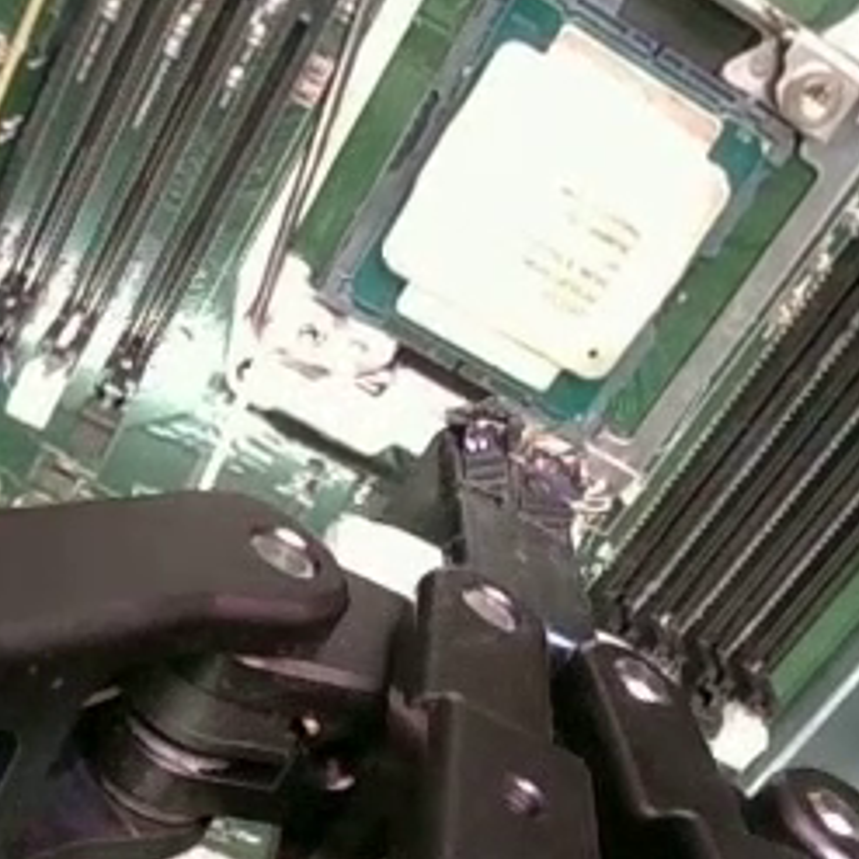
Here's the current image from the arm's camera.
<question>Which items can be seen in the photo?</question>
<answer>The photo shows a green circuit board, a processor in its socket, long memory slots on both sides, and a black robotic gripper.</answer>
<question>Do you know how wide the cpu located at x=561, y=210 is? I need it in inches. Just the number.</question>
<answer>1.6</answer>
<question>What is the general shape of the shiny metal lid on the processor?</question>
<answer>Roughly square with rounded corners</answer>
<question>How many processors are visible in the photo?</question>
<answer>There is one processor visible.</answer>
